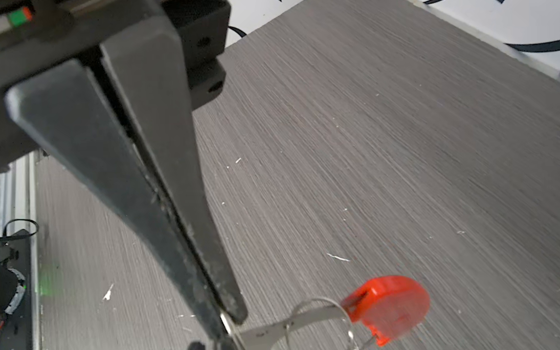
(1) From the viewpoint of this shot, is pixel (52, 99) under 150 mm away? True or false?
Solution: True
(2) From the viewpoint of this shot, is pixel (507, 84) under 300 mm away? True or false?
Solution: False
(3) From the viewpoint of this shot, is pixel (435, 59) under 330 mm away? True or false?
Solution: False
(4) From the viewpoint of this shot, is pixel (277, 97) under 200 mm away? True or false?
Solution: False
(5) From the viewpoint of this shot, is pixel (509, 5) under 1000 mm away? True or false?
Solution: True
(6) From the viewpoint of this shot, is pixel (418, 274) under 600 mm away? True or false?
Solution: True
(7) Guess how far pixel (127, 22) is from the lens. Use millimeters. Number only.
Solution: 80
